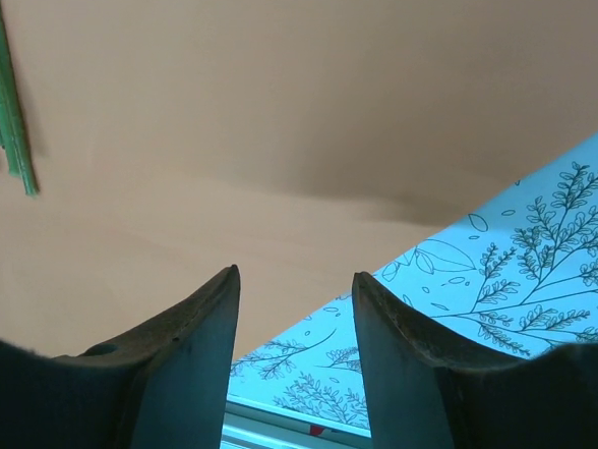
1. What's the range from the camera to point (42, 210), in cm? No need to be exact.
It's about 23 cm away.
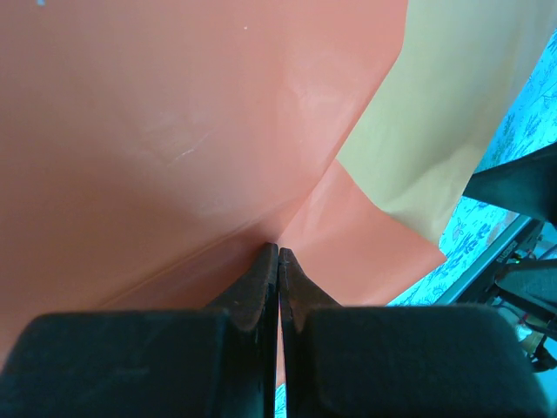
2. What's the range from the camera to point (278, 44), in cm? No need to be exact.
It's about 11 cm away.
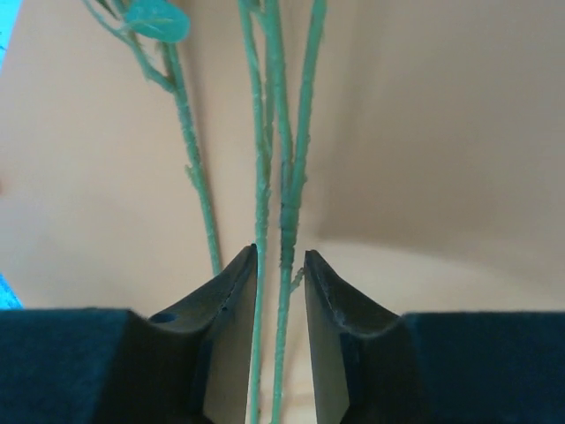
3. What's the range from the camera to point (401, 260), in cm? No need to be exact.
It's about 14 cm away.
